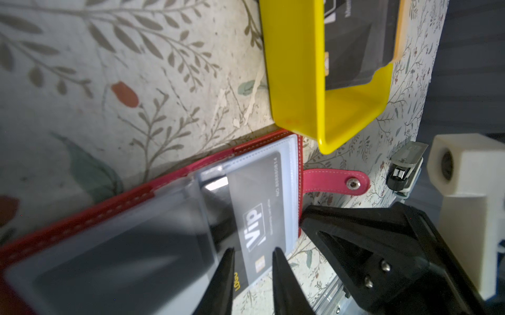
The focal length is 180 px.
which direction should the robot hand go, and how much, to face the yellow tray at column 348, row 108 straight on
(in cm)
7.1 to the right, then 6.0 up
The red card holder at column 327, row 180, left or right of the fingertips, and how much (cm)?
6.5 to the right
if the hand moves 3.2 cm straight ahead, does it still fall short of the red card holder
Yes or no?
yes
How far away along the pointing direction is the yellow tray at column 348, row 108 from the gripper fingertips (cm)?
6.8
